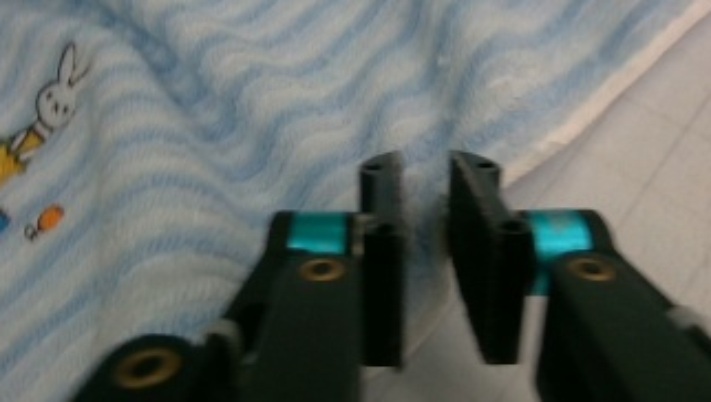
Distance of the point at <380, 308> from the lens?
=> 0.076 metres
depth of the point at <299, 76>
=> 0.149 metres
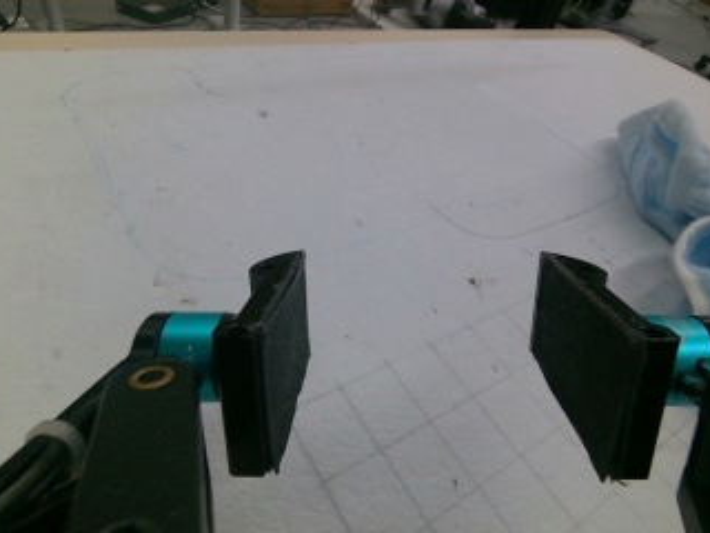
Distance of the point at <620, 494> from the lens?
=> 0.147 metres
depth of the point at <322, 236>
=> 0.209 metres
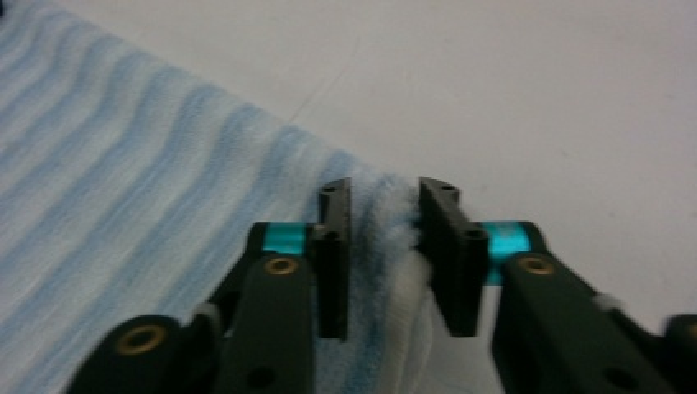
Distance of the point at <125, 59> from the lens?
=> 0.142 metres
depth of the point at <502, 158>
=> 0.120 metres
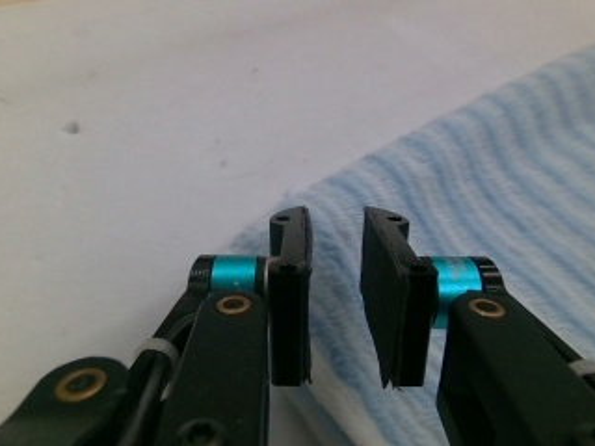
Distance of the point at <374, 235> from the lens?
=> 0.093 metres
depth of the point at <534, 253>
=> 0.155 metres
